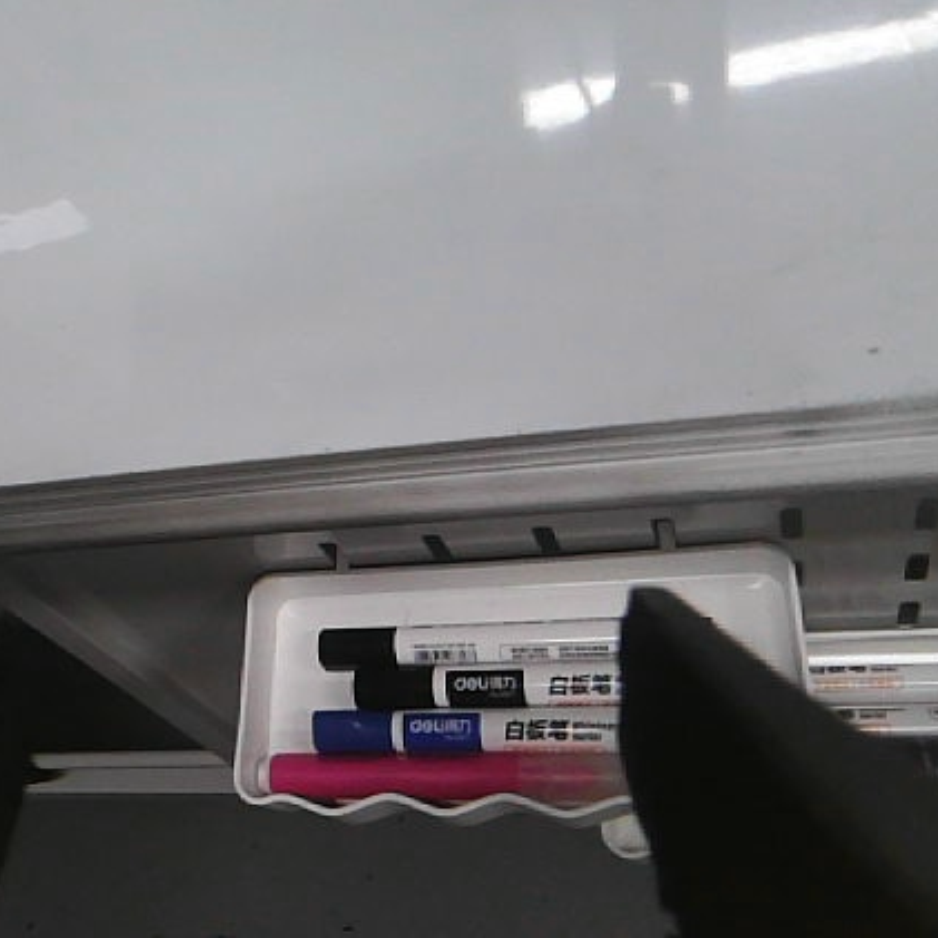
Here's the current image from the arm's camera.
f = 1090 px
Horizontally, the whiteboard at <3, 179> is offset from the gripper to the left.
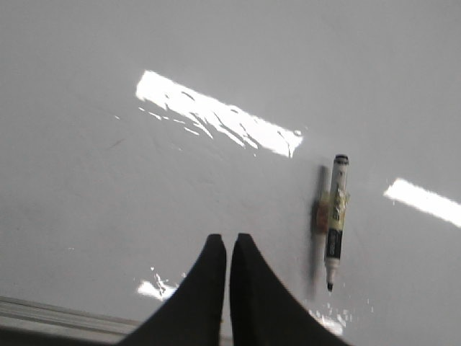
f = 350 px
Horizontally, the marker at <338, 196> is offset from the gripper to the right.
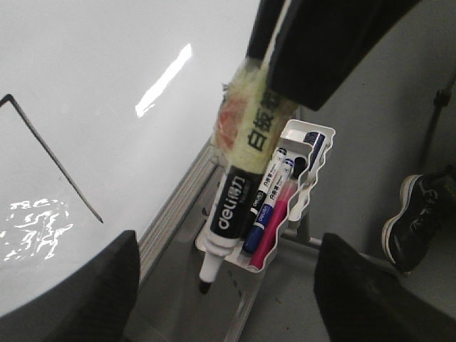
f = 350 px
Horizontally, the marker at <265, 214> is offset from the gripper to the right.
